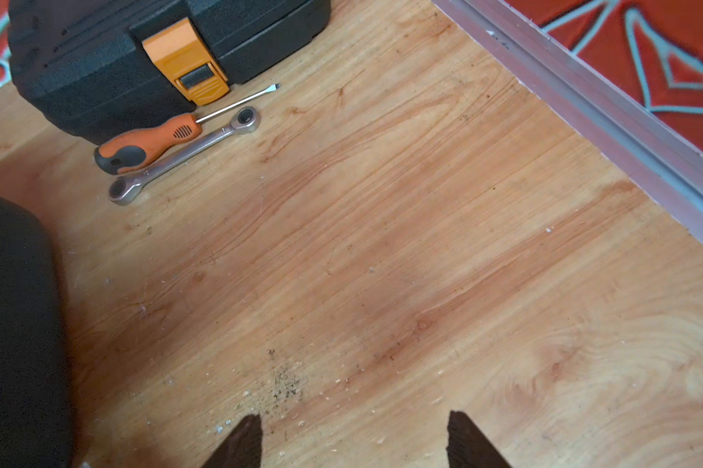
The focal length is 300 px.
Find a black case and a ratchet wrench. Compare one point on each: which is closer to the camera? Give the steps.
Black case: at (99, 60), depth ≈ 20.6 cm
Ratchet wrench: at (183, 154), depth ≈ 24.6 cm
Compare the depths: 20.6 < 24.6
Closer to the camera: black case
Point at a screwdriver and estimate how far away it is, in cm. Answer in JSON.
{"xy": [155, 138], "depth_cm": 24.1}
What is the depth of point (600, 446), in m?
0.147
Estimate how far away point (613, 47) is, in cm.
23.7
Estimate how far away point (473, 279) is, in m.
0.180
